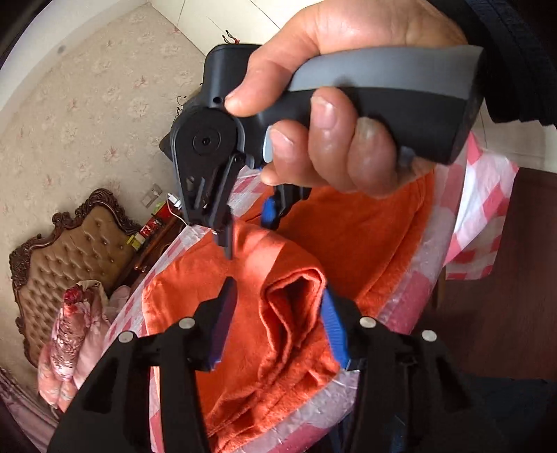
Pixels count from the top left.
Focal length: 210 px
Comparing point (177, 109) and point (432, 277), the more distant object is point (177, 109).
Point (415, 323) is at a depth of 9.7 cm.
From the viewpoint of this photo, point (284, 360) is 10.9 cm away.
